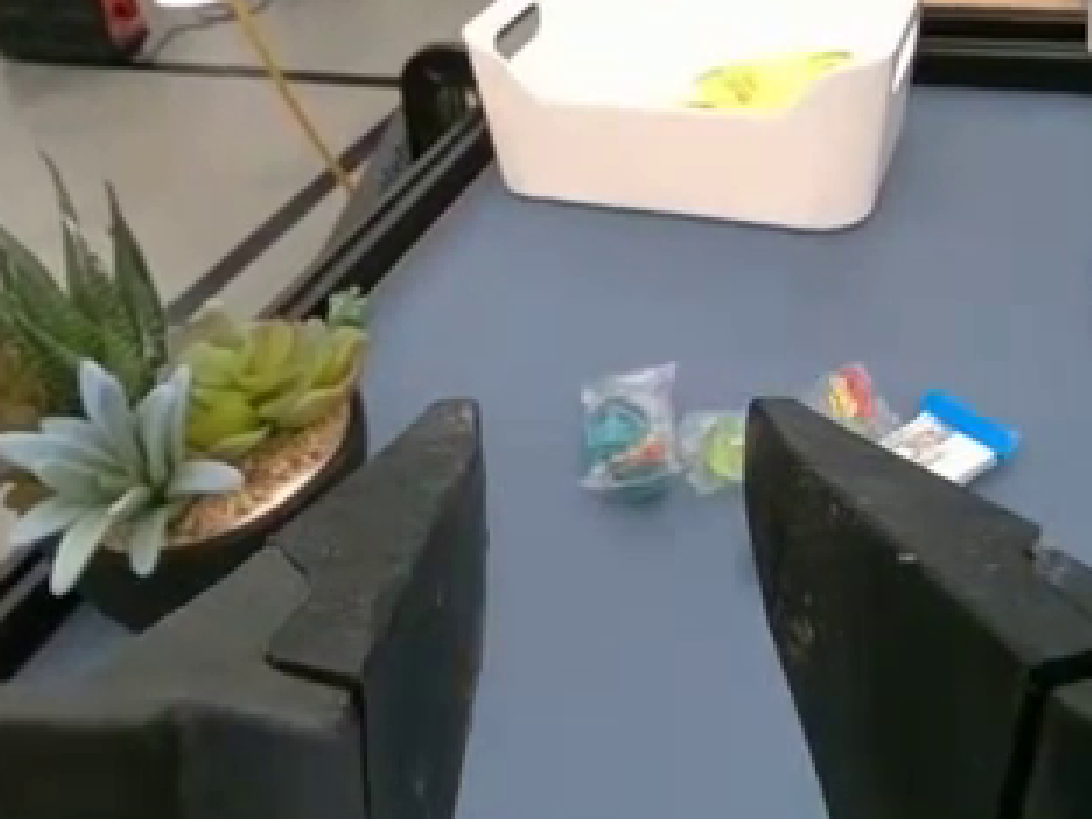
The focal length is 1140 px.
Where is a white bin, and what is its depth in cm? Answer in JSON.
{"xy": [652, 15], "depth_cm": 59.2}
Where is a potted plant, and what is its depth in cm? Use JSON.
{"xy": [162, 435], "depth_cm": 28.1}
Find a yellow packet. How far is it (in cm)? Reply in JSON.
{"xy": [736, 75], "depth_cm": 55.5}
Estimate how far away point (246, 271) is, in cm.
218.5
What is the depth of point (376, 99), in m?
2.805
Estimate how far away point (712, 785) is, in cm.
27.9
